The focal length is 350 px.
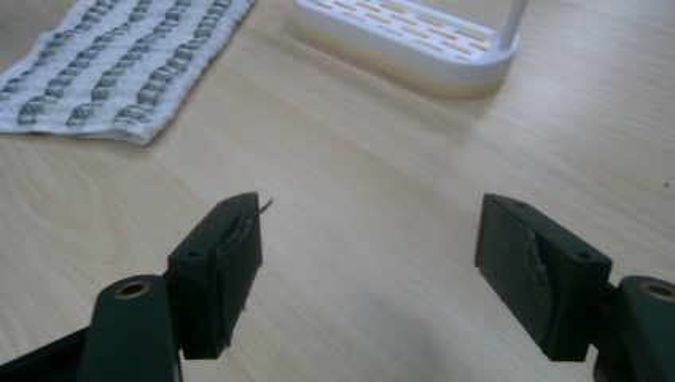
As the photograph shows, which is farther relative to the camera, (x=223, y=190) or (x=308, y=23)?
(x=308, y=23)

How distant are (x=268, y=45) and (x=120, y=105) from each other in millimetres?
109

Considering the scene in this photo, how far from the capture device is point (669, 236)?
0.507 feet

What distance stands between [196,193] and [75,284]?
6.6 cm

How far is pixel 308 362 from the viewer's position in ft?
0.432

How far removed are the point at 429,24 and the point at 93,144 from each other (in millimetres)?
230

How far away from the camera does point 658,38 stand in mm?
241

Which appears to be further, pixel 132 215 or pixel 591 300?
pixel 132 215

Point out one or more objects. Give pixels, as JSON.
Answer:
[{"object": "rack", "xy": [414, 40]}]

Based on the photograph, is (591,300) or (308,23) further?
(308,23)

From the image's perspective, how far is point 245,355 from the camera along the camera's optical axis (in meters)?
0.134

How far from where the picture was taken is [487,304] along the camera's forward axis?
0.141 m

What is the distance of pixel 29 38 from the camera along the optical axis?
0.273m

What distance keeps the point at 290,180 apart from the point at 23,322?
5.10 inches

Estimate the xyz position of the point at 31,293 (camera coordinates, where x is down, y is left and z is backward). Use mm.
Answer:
(46, 136, -153)

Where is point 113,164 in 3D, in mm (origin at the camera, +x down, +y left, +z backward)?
(-15, 126, -194)

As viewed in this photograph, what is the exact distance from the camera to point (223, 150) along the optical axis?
0.197 metres

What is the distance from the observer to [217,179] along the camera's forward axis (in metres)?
0.185
